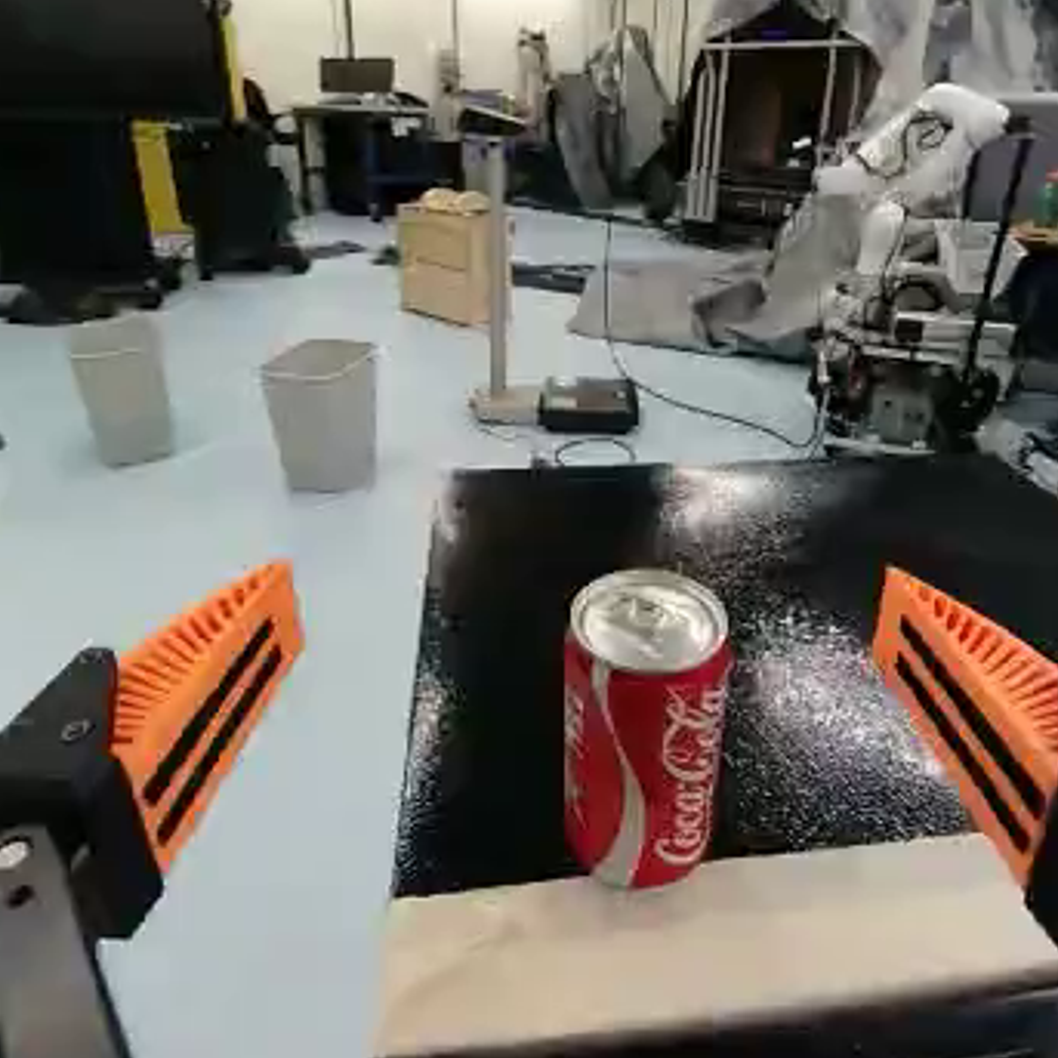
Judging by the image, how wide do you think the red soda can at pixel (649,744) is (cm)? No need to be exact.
6 centimeters
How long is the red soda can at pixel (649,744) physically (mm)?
117 millimeters
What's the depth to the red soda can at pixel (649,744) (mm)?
246 millimeters
